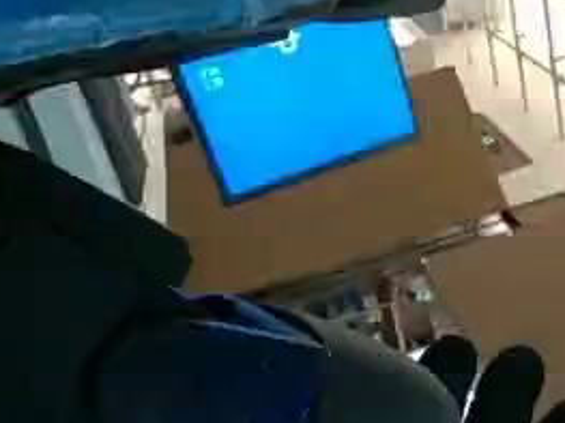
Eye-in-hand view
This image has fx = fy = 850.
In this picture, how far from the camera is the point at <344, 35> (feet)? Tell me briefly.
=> Relative to the camera, the point at <344, 35> sits at a depth of 4.5 feet.
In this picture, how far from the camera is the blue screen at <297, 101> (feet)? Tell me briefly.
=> Relative to the camera, the blue screen at <297, 101> sits at a depth of 4.6 feet.
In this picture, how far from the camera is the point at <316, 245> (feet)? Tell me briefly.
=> Relative to the camera, the point at <316, 245> sits at a depth of 12.7 feet.
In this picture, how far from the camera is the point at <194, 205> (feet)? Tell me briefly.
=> Relative to the camera, the point at <194, 205> sits at a depth of 12.8 feet.
